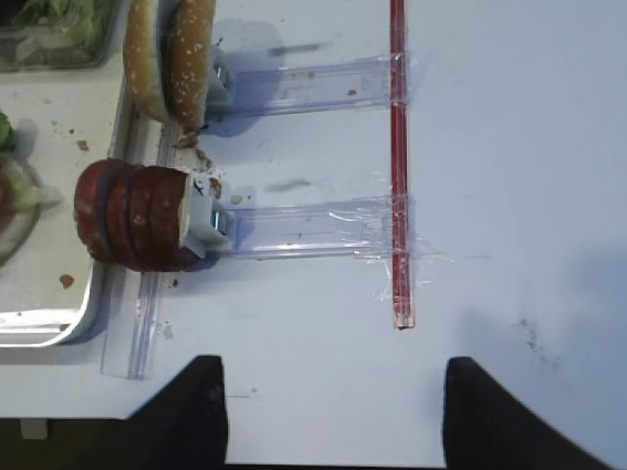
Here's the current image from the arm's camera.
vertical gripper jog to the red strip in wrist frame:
up 7.8 cm
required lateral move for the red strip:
right
